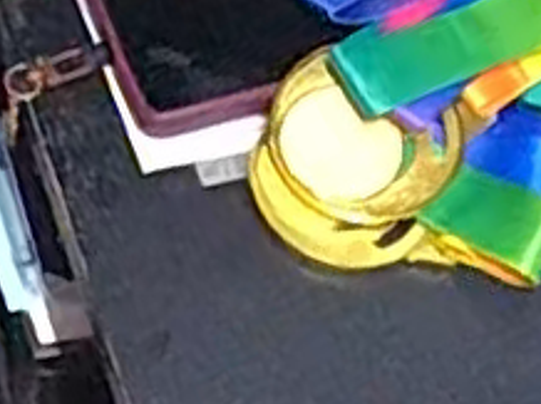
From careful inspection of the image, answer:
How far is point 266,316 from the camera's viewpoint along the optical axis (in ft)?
1.423

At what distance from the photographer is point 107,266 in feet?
1.424

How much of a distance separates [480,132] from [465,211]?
2.8cm

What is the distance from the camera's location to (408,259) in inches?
17.65

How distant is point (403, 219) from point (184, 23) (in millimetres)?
142

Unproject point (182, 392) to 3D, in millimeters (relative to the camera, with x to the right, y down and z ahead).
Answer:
(-26, 57, 411)

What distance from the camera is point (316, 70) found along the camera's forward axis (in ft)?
1.513

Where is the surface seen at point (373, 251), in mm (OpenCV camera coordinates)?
(33, 16, 448)

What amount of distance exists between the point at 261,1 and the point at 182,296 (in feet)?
0.519

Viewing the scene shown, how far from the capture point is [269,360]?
42.4 centimetres

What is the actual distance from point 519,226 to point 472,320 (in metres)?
0.034

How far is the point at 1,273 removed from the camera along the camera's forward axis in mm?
565

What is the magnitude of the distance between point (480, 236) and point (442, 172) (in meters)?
0.024

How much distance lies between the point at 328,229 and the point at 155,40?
138 mm

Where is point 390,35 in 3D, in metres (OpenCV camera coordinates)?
(0.040, -0.055, 0.463)

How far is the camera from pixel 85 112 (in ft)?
1.515

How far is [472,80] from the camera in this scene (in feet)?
1.511

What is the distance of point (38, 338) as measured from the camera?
22.06 inches
